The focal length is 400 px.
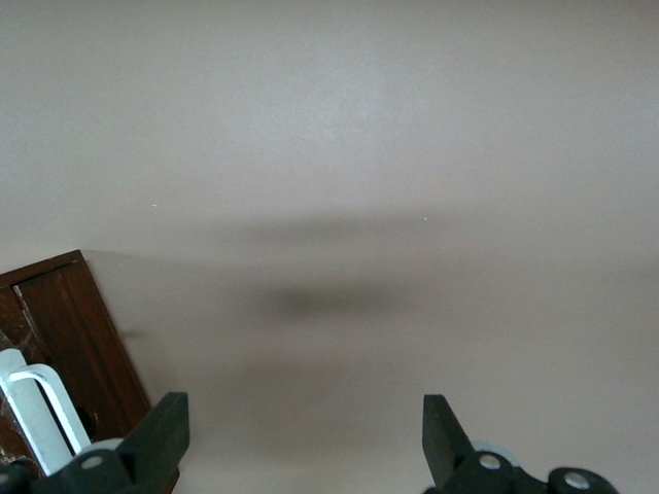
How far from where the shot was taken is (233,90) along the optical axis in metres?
0.45

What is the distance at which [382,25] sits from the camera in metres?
0.43

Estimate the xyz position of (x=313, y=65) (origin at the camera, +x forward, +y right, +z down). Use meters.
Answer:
(0.441, -0.021, -0.208)

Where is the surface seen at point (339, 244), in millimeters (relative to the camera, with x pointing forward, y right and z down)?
(493, 8, -11)

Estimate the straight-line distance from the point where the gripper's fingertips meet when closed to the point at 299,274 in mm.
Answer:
342

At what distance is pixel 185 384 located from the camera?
0.55 m

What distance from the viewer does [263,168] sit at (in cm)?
47.0

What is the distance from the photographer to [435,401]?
13.8cm

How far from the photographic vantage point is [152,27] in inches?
17.05

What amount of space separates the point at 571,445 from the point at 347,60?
59.9 centimetres

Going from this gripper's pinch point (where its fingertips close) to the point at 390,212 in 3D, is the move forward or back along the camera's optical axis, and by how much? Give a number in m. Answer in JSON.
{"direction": "forward", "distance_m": 0.319}

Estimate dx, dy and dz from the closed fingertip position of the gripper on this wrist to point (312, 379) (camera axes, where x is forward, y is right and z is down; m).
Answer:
(0.378, -0.015, 0.119)

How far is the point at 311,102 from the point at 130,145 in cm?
21.8

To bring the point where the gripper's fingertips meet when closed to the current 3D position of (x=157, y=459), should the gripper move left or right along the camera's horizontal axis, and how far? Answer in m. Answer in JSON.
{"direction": "left", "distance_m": 0.041}

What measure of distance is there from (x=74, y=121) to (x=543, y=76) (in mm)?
535

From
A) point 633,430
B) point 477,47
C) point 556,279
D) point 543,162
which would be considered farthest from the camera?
point 633,430

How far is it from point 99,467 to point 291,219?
39.8 cm

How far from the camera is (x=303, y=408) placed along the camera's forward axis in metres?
0.55

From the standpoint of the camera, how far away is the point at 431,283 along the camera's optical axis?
505 mm

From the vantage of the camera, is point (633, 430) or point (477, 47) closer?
point (477, 47)

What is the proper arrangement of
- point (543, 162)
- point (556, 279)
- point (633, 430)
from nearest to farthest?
point (543, 162)
point (556, 279)
point (633, 430)

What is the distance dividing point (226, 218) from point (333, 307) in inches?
6.84

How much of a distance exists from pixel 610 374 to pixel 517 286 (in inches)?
7.40

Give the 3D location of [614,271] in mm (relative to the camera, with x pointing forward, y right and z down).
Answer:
(499, 354, 23)

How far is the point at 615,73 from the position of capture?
44.1 centimetres

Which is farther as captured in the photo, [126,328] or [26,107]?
[126,328]
